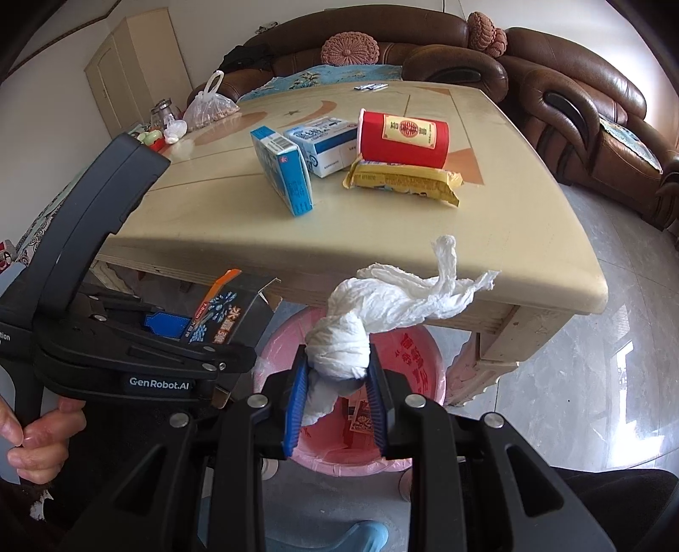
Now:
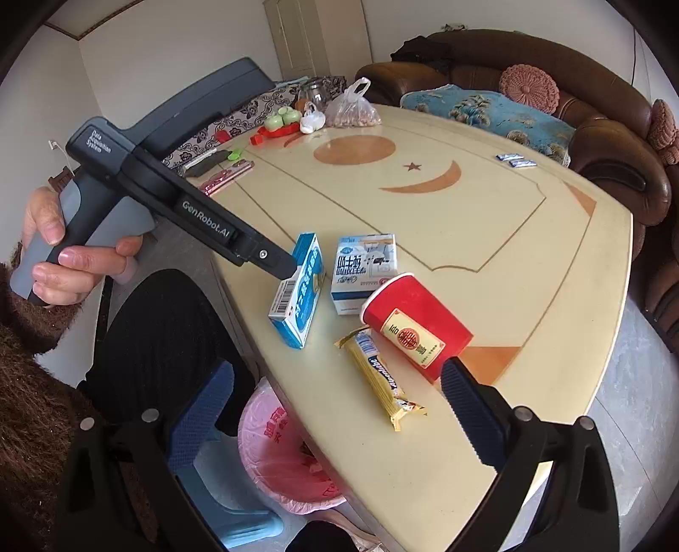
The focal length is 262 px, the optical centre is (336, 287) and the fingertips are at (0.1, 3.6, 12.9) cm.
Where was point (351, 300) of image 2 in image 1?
[332, 150]
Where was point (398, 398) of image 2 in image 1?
[439, 169]
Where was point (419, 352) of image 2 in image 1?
[422, 134]
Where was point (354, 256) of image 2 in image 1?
[309, 131]
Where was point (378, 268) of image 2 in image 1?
[338, 125]
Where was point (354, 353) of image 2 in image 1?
[370, 170]
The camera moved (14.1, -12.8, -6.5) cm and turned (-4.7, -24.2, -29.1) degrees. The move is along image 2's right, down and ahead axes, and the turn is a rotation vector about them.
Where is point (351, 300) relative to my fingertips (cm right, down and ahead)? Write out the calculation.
Match in image 1: (332, 150)
Lens distortion: large, but it mostly cancels out here
With the camera's turn undone = (332, 150) rotated by (4.7, 24.2, 29.1) degrees = (539, 148)
Shift in x = 539 - 351 = 188 px
Pixels from centre = 539 - 336 = 203 px
Depth = (focal length × move right - pixels from centre × move ahead) / shift = (262 × 14.1 - 203 × (-6.5)) / 188 = (3694.2 - (-1319.5)) / 188 = 5013.7 / 188 = 26.7 cm
Right of the camera = (x - centre x) × depth / focal length = (351 - 336) × 26.7 / 262 = 1.5 cm
Down from the camera = (y - centre y) × depth / focal length = (300 - 287) × 26.7 / 262 = 1.3 cm
Offset = (right, down, depth) - fingertips = (1.5, 1.3, 26.7) - (0.1, 3.6, 12.9) = (1.4, -2.3, 13.8) cm
Between the fingers? no
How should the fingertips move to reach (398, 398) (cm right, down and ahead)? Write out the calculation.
Match in image 1: (439, 169)
Lens distortion: too large to triangulate
Depth ≈ 19.1 cm
Right of the camera ≈ 5.0 cm
Down from the camera ≈ 8.9 cm
Offset = (right, down, depth) - fingertips = (5.0, 8.9, 19.1) - (0.1, 3.6, 12.9) = (4.9, 5.3, 6.2) cm
Between the fingers? no
